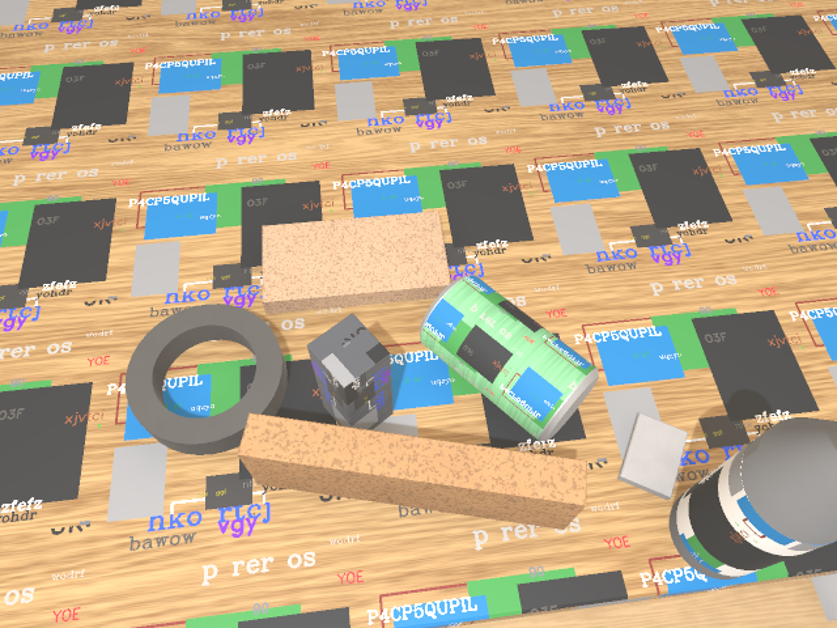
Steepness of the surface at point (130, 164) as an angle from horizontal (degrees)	0°
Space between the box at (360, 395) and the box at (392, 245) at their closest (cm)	6.6 cm
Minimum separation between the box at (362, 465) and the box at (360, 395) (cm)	1.2 cm
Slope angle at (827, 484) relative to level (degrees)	65°
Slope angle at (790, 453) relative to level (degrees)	65°
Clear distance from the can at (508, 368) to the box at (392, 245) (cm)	1.5 cm
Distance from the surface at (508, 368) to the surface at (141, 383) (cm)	26.6 cm
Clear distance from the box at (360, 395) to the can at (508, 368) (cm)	4.6 cm
